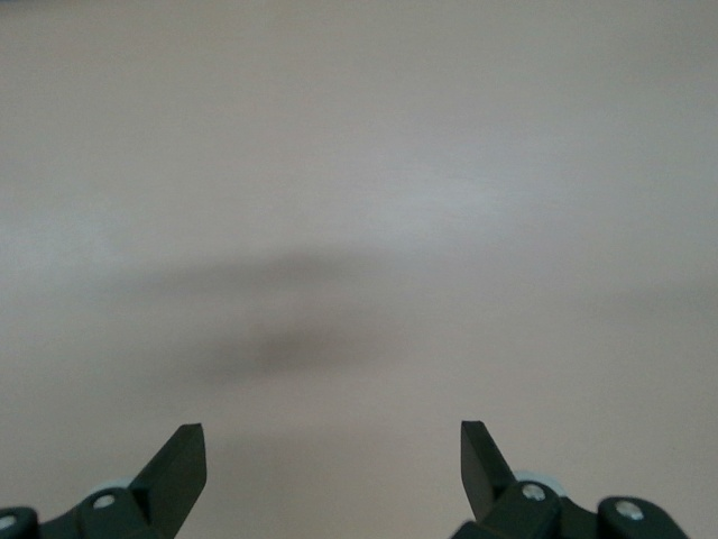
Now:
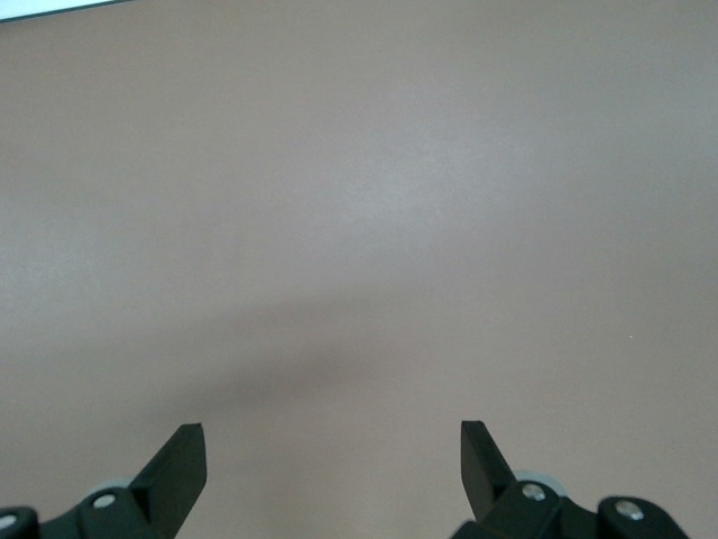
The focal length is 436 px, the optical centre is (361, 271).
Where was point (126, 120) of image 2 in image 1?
[166, 141]
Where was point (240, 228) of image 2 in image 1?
[303, 298]
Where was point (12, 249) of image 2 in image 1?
[4, 296]
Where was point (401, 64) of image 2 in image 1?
[542, 101]
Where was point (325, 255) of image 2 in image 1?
[413, 344]
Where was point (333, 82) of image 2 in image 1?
[449, 116]
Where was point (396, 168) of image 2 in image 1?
[520, 240]
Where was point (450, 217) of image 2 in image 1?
[583, 310]
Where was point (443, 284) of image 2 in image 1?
[563, 397]
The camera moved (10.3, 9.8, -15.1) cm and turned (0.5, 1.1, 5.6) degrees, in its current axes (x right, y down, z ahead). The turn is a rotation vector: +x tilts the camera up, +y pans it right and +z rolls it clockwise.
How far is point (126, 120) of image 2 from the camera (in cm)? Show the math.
Same point in image 1: (166, 141)
Lens distortion: small
Corrected for the turn = (166, 141) rotated by (-0.5, -1.1, -5.6) degrees = (145, 164)
Disparity in y = 164 − 120 = 44 px
Pixels from centre = 164 − 271 = -107 px
Depth = (focal length × move down − pixels from centre × move ahead) / disparity = (436 × 9.8 − (-107) × (-15.1)) / 44 = (4272.8 − 1615.7) / 44 = 2657.1 / 44 = 60.4 cm
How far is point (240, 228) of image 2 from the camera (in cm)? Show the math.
Same point in image 1: (303, 298)
Lens distortion: small
Corrected for the turn = (303, 298) rotated by (-0.5, -1.1, -5.6) degrees = (298, 308)
Disparity in y = 308 − 228 = 80 px
Pixels from centre = 308 − 271 = 37 px
Depth = (focal length × move down − pixels from centre × move ahead) / disparity = (436 × 9.8 − 37 × (-15.1)) / 80 = (4272.8 − (-558.7)) / 80 = 4831.5 / 80 = 60.4 cm
